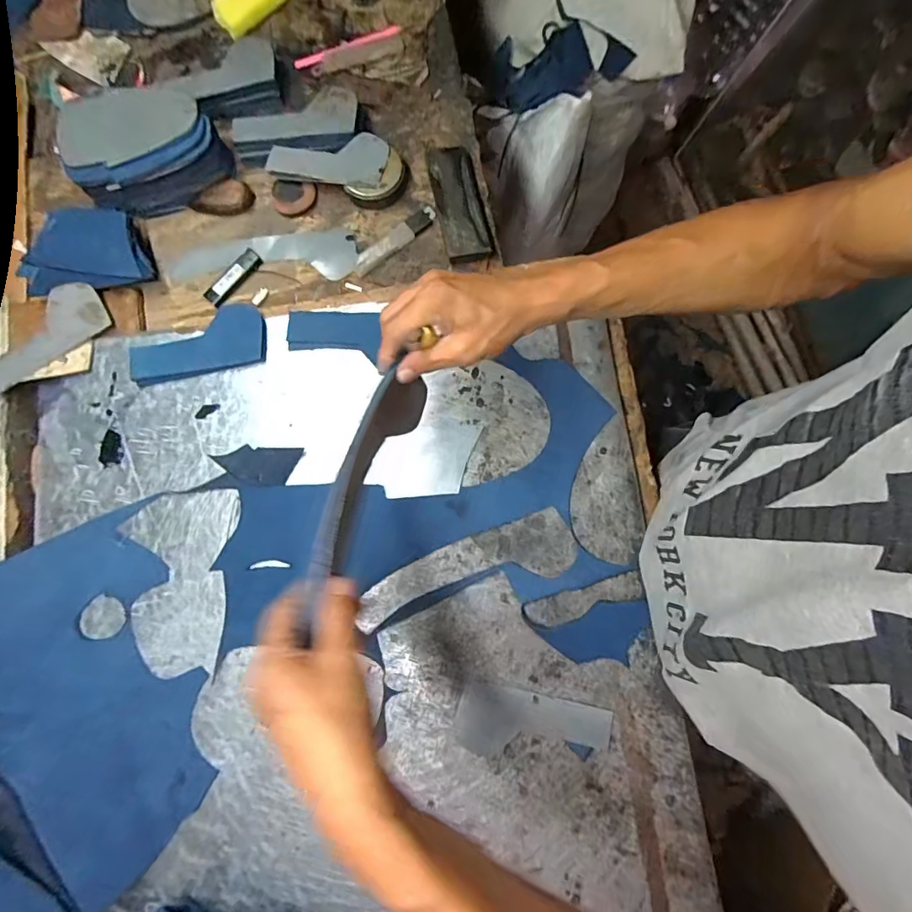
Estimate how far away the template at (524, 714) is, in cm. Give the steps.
Edge pixels: (454, 717), (611, 734)
Physical span ≈ 15.1 cm
Apparent span = √((611 − 454)² + (734 − 717)²) = 158 px
Focal length ≈ 470 px
Depth = focal length × physical span / apparent span = 470 × 15.1 / 158 = 44.9 cm
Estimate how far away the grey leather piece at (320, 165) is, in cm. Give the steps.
Edge pixels: (267, 156), (387, 160)
Physical span ≈ 14.4 cm
Apparent span = √((387 − 267)² + (160 − 156)²) = 120 px
Depth = focal length × physical span / apparent span = 470 × 14.4 / 120 = 56.4 cm
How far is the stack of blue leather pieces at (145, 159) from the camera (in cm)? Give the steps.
Edge pixels: (57, 151), (232, 151)
Physical span ≈ 20.2 cm
Apparent span = 232 − 57 = 175 px
Depth = focal length × physical span / apparent span = 470 × 20.2 / 175 = 54.3 cm
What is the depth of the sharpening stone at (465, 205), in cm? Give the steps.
Edge pixels: (444, 147), (473, 262)
Physical span ≈ 14.4 cm
Apparent span = √((473 − 444)² + (262 − 147)²) = 119 px
Depth = focal length × physical span / apparent span = 470 × 14.4 / 119 = 56.9 cm
